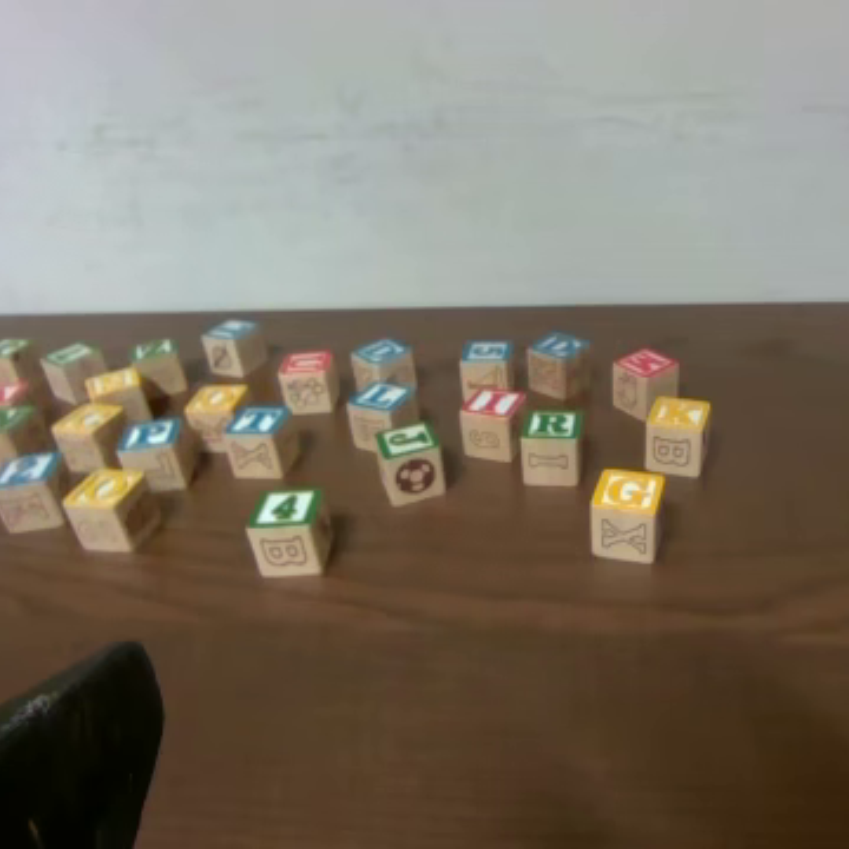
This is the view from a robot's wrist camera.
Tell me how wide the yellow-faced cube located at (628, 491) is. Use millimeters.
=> Approx. 31 millimeters.
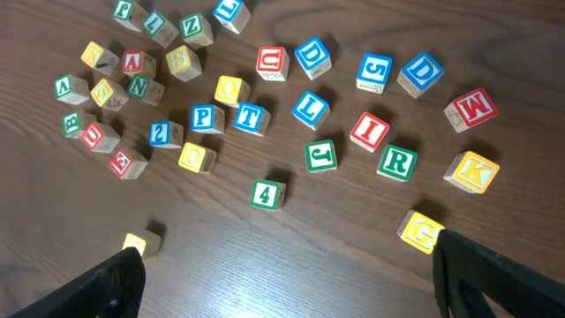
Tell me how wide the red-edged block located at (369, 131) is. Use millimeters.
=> Approx. 30 millimeters.
